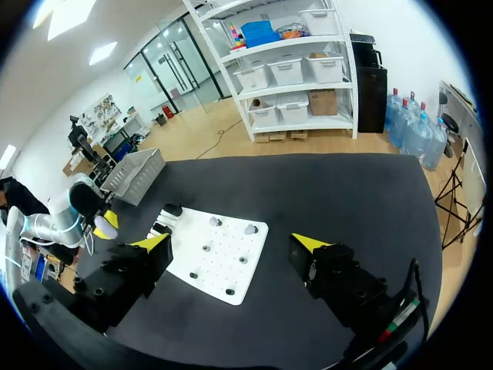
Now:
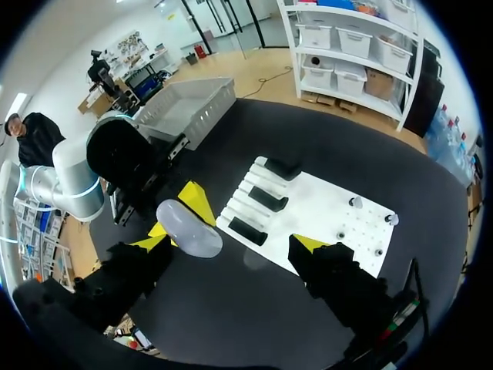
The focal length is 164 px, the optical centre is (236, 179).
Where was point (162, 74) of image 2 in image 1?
[136, 137]
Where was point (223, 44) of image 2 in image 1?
[188, 100]
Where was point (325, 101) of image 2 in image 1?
[277, 137]
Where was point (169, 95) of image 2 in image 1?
[127, 165]
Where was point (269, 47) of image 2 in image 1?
[227, 97]
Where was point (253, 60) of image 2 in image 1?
[214, 113]
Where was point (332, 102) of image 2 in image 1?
[283, 136]
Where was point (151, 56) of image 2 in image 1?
[124, 120]
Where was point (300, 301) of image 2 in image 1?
[185, 300]
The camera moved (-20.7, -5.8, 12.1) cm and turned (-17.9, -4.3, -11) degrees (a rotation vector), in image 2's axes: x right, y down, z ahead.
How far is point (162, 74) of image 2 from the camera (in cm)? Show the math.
Same point in image 1: (136, 137)
Lens distortion: too large to triangulate
Depth ≈ 317.5 cm
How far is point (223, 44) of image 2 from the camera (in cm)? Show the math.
Same point in image 1: (188, 100)
Lens distortion: too large to triangulate
Depth ≈ 290.5 cm
